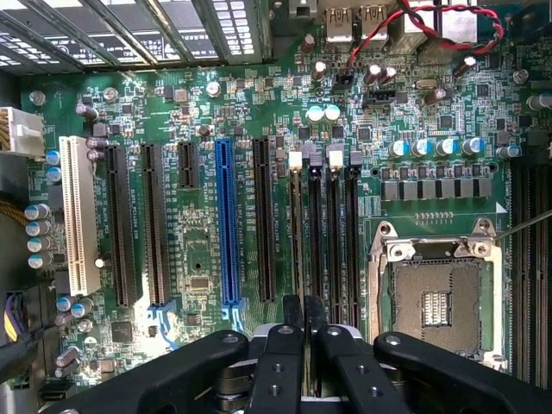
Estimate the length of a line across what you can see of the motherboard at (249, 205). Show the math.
True span ~ 26.6 cm
Edge pixels: (47, 214), (511, 195)
Span in the image = sqrt((511 - 47)**2 + (214 - 195)**2) = 464 px
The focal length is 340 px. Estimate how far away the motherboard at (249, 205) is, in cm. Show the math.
Depth = focal length * true span / span in the image = 340 * 26.6 / 464 = 19.5 cm
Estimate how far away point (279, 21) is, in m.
0.18
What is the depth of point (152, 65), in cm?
18.7
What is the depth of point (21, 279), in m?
0.19
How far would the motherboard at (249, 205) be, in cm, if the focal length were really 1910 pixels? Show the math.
Depth = focal length * true span / span in the image = 1910 * 26.6 / 464 = 109.5 cm
